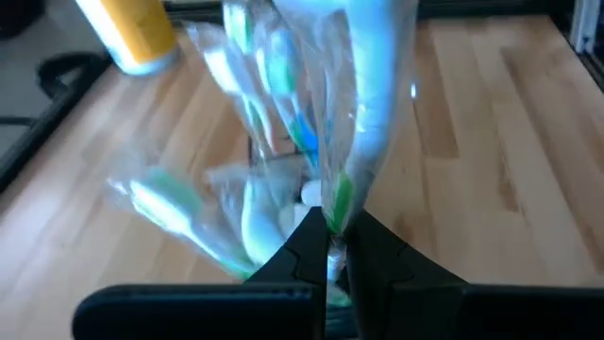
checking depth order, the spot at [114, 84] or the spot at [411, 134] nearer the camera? The spot at [411, 134]
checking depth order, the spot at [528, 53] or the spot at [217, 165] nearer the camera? The spot at [217, 165]
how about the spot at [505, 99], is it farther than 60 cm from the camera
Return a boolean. False
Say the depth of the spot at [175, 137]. Roughly 40.1 cm
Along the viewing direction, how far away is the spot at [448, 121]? Roughly 36.9 cm
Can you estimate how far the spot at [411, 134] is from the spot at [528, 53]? Roughly 23.7 cm
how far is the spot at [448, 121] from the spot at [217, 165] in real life Roughly 28.4 cm
